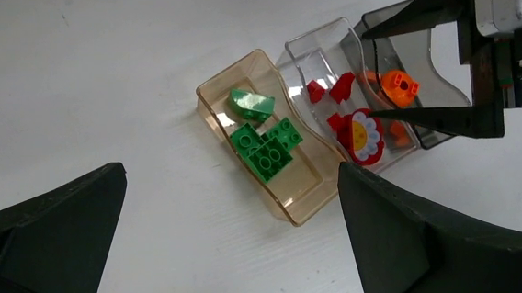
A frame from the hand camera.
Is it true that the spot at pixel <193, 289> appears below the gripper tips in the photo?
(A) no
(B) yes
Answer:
(B) yes
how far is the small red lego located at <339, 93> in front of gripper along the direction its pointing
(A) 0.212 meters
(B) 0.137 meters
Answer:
(A) 0.212 meters
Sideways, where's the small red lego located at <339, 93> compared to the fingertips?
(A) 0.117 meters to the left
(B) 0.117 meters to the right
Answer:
(B) 0.117 meters to the right
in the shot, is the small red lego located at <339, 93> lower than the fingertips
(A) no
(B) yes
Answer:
(A) no
